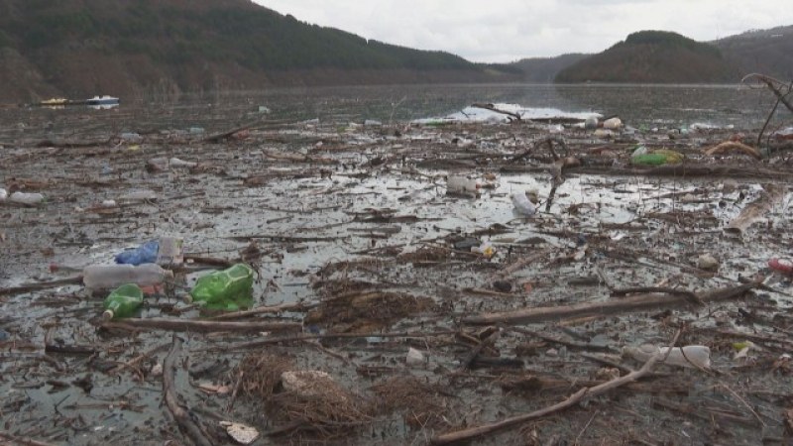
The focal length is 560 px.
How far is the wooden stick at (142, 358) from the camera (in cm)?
285.9
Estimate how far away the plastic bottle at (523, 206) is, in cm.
616.4
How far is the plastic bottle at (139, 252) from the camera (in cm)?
425.4
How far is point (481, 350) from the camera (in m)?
2.930
